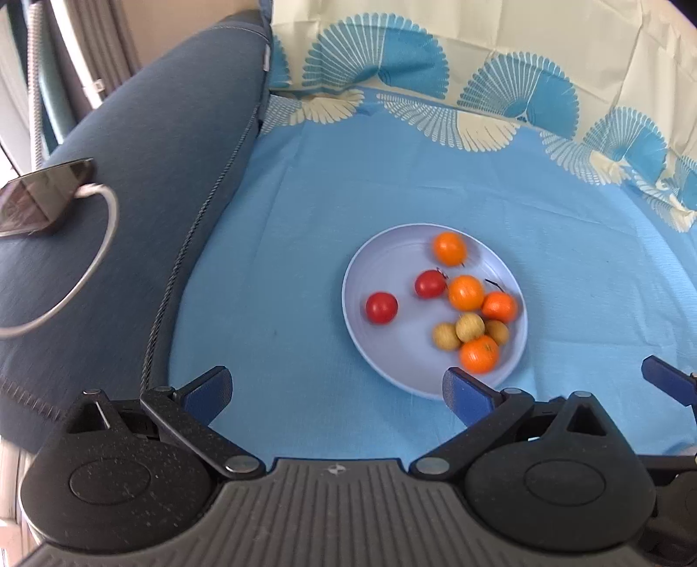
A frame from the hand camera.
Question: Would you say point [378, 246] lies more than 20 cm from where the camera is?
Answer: yes

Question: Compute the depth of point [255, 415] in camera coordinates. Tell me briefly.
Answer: The camera is separated from point [255, 415] by 26.4 cm.

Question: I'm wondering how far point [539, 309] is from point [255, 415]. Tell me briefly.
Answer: As the crow flies, point [255, 415] to point [539, 309] is 32.5 cm.

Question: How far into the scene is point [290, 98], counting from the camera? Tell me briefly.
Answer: From the viewpoint of this photo, point [290, 98] is 49.9 cm away.

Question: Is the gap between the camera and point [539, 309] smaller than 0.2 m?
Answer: no

